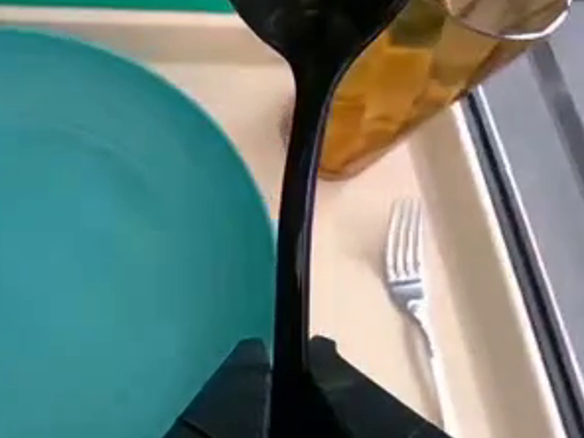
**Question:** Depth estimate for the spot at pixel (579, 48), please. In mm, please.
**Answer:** 2121 millimeters

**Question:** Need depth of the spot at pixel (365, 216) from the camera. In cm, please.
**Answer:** 39.0 centimeters

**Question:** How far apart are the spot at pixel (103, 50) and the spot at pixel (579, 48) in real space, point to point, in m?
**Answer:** 2.098 meters

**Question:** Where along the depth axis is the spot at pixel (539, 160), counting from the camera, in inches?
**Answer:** 73.9 inches

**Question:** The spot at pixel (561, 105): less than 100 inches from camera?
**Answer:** Yes

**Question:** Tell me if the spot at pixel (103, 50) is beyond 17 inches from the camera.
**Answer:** No

